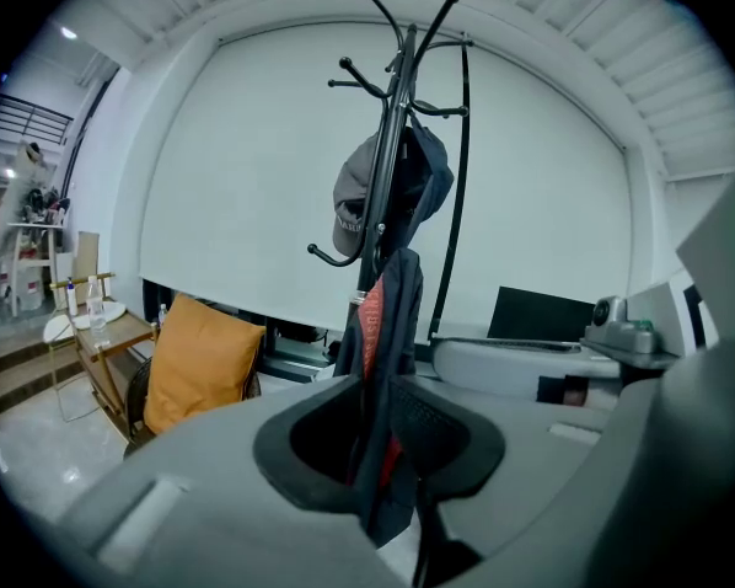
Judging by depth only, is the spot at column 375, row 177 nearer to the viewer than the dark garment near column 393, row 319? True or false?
false
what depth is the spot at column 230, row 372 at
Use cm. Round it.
About 46 cm.
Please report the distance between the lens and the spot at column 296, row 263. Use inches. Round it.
Roughly 27 in.
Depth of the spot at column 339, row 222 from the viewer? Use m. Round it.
It's about 0.36 m away.
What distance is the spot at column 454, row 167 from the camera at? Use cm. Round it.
The depth is 62 cm.
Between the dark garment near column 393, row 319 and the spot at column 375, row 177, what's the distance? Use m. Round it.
roughly 0.25 m
